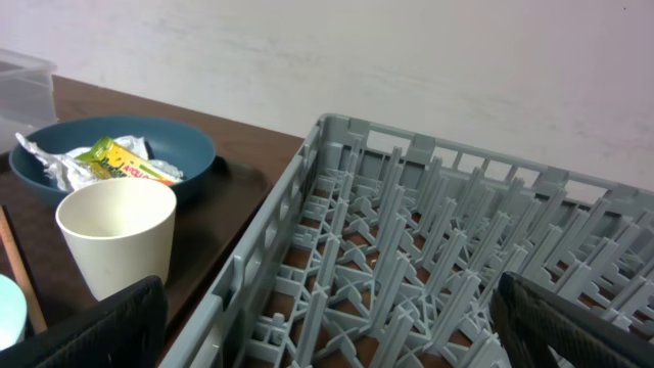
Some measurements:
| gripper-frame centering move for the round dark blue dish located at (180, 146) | 20.2 cm to the left and 7.5 cm down |
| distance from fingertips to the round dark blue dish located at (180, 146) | 42.5 cm |
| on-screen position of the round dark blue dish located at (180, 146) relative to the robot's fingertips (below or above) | above |
